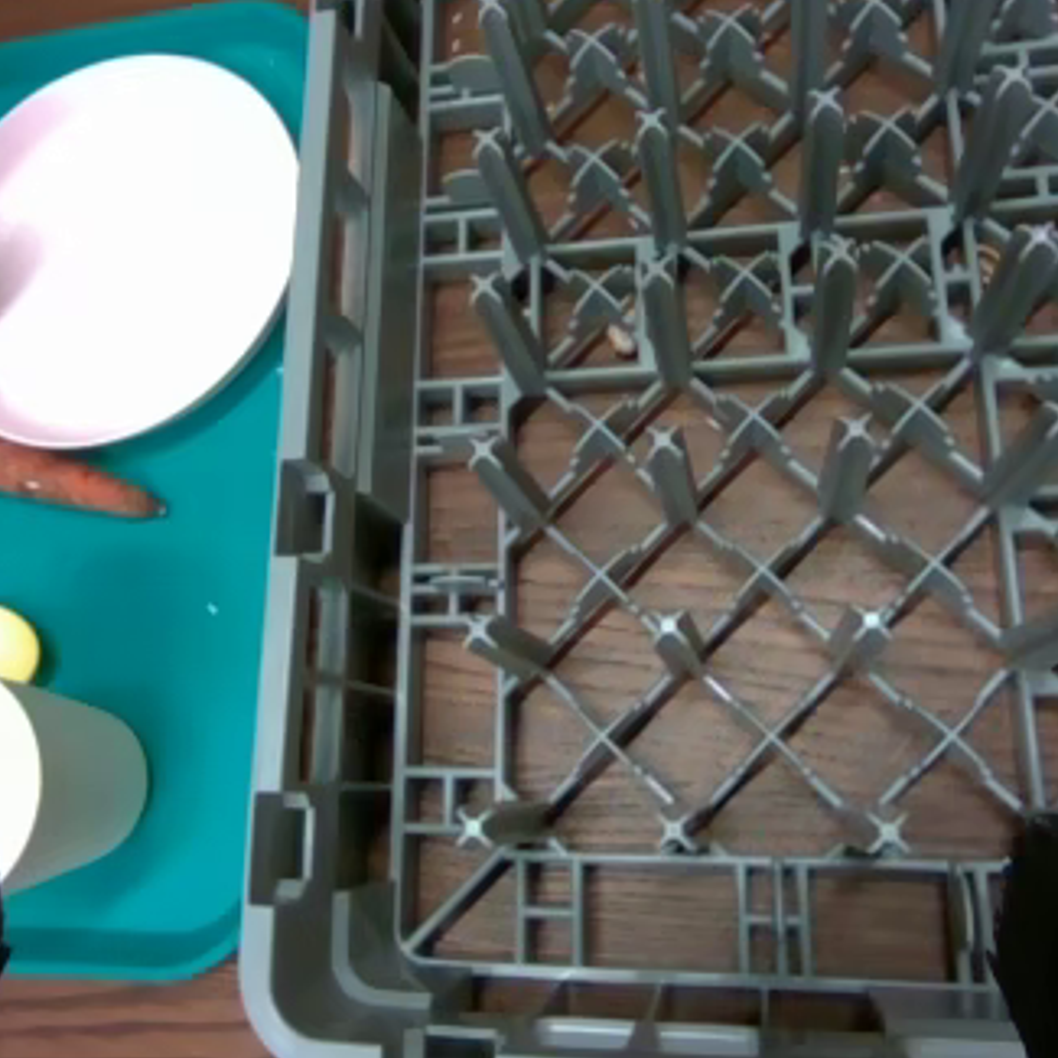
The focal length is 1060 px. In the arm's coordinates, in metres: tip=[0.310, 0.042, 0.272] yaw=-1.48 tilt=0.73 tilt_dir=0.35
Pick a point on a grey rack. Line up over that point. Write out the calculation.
Grey rack: pixel (913, 447)
Going straight down, the gripper lands at: (674, 802)
Gap right in the image ~ 0.085 m
Gap up in the image ~ 0.118 m
Image right, in the arm's axes = (cos(yaw), sin(yaw)) = (cos(-1.48), sin(-1.48)) = (0.091, -0.996)
Image up, in the arm's axes = (-sin(yaw), cos(yaw)) = (0.996, 0.091)
Move = gap right * image right + gap up * image up = 0.085 * (0.091, -0.996) + 0.118 * (0.996, 0.091) = (0.125, -0.074) m
New position = tip + move = (0.310, 0.042) + (0.125, -0.074) = (0.435, -0.032) m
Distance to move = sqrt(0.125**2 + (-0.074)**2) = 0.145 m
Lined up to begin with (within 0.02 m)? 0.145 >= 0.02, so no
